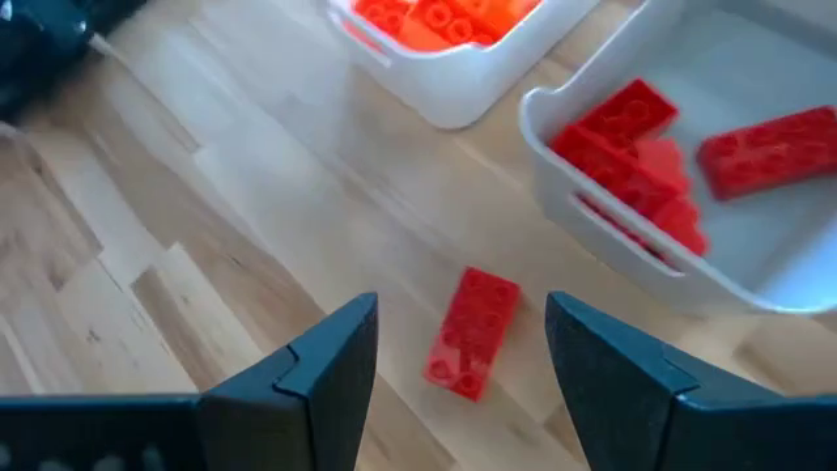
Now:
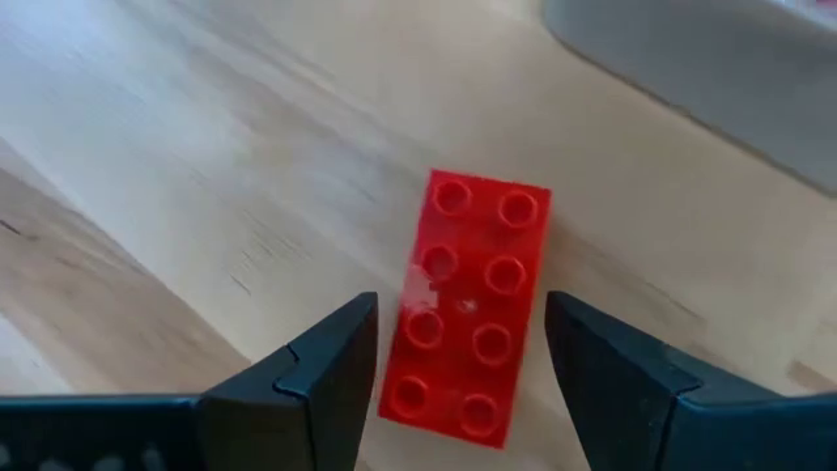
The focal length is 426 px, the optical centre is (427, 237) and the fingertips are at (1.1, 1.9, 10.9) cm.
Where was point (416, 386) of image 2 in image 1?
[442, 364]
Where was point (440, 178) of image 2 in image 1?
[470, 271]
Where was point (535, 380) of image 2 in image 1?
[501, 374]
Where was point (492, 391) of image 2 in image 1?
[476, 372]
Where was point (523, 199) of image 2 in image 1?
[505, 288]
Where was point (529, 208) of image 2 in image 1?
[507, 293]
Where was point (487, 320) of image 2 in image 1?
[479, 339]
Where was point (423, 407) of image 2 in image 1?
[444, 374]
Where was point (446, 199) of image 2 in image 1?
[470, 281]
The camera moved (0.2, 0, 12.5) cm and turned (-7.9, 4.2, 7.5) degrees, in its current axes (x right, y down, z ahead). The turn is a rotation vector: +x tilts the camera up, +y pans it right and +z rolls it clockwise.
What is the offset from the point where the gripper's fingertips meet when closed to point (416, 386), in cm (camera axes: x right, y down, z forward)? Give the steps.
Same point in image 1: (442, 364)
Lens distortion: small
Corrected for the turn = (442, 364) rotated by (7.9, -4.2, -7.5) degrees = (423, 301)
Disparity in y = 301 − 386 = -85 px
Pixels from centre = 301 − 237 = 64 px
Depth = (focal length × move down − pixels from centre × move ahead) / disparity = (426 × 0 − 64 × 12.5) / (-85) = (0 − 800) / (-85) = -800 / (-85) = 9.4 cm
Right of the camera = (x − centre x) × depth / focal length = (416 − 427) × 9.4 / 426 = -0.2 cm
Down from the camera = (y − centre y) × depth / focal length = (386 − 237) × 9.4 / 426 = 3.3 cm
From the fingertips = (right, down, depth) − fingertips = (-0.2, 3.3, 9.4) − (1.1, 1.9, 10.9) = (-1.3, 1.4, -1.5) cm
Is that point where the fingertips would close? yes
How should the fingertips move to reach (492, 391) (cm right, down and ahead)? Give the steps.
Same point in image 1: (476, 372)
Lens distortion: small
Corrected for the turn = (476, 372) rotated by (7.9, -4.2, -7.5) degrees = (456, 304)
Disparity in y = 304 − 391 = -87 px
Pixels from centre = 304 − 237 = 67 px
Depth = (focal length × move down − pixels from centre × move ahead) / disparity = (426 × 0 − 67 × 12.5) / (-87) = (0 − 837.5) / (-87) = -837.5 / (-87) = 9.6 cm
Right of the camera = (x − centre x) × depth / focal length = (492 − 427) × 9.6 / 426 = 1.5 cm
Down from the camera = (y − centre y) × depth / focal length = (391 − 237) × 9.6 / 426 = 3.5 cm
From the fingertips = (right, down, depth) − fingertips = (1.5, 3.5, 9.6) − (1.1, 1.9, 10.9) = (0.4, 1.6, -1.3) cm
Is that point where the fingertips would close? maybe
